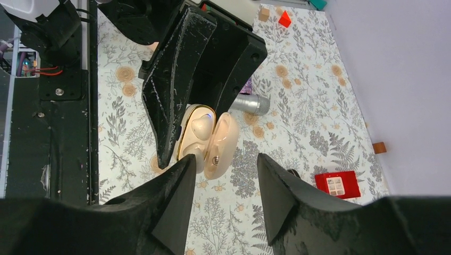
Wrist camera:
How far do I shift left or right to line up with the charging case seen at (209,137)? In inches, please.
0.5 in left.
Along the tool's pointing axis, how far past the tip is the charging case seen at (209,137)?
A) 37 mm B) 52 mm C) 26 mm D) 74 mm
C
